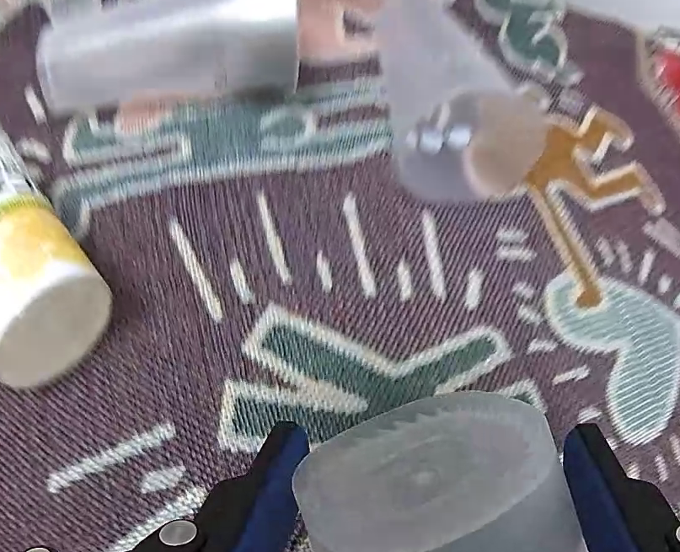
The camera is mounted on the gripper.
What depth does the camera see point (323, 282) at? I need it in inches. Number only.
10.2
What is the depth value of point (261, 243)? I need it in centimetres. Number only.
26.4
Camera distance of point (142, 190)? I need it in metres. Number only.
0.264
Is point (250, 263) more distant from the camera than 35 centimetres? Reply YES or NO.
NO
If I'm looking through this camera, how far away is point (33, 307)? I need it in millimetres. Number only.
166
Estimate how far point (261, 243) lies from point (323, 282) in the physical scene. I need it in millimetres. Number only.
38
